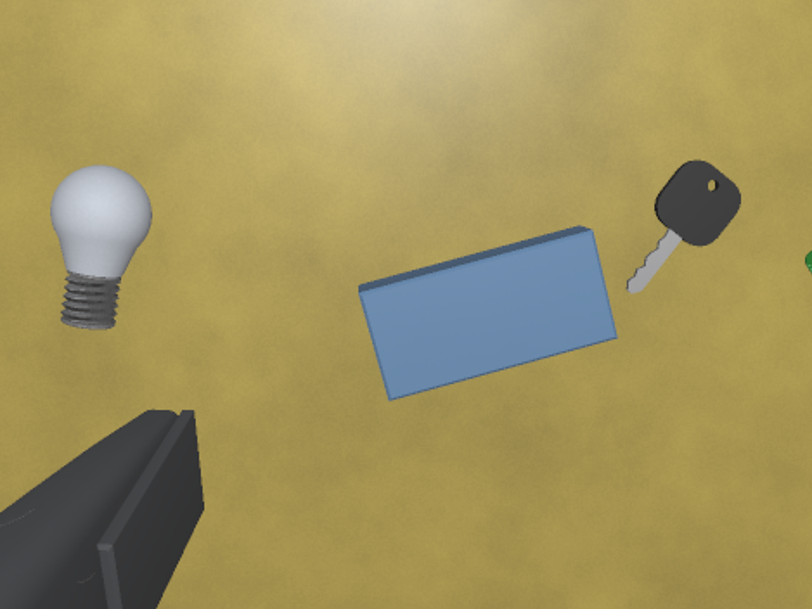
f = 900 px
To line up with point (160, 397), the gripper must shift left.
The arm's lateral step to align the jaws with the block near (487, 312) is 0.3 centimetres left.
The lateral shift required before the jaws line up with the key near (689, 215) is 6.7 centimetres right.
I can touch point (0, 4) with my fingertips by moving 15.7 centimetres left, 5.2 centimetres up and 18.7 centimetres forward.
